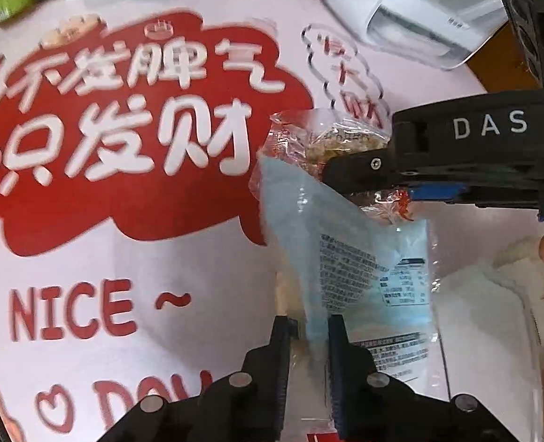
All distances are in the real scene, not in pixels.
The segment joining the point at x=179, y=363 and the point at x=161, y=147 has a length of 14.0 centimetres.
The point at x=161, y=147 has a depth from the camera of 18.8 centimetres.
For the point at x=520, y=316 versus the point at x=95, y=144, the deeper object is the point at x=95, y=144.
Relative to the camera, the point at x=281, y=214 sits at a depth of 11.5 centimetres.
The camera's distance to the point at x=179, y=363 comes out to 13.6 centimetres.
The estimated distance from the point at x=105, y=345 to the point at x=95, y=144 is 13.5 centimetres.
Of the point at x=428, y=82 and the point at x=105, y=345, the one farther from the camera is the point at x=428, y=82.
Going straight from the point at x=281, y=214 to the point at x=428, y=82 covers 38.4 centimetres.
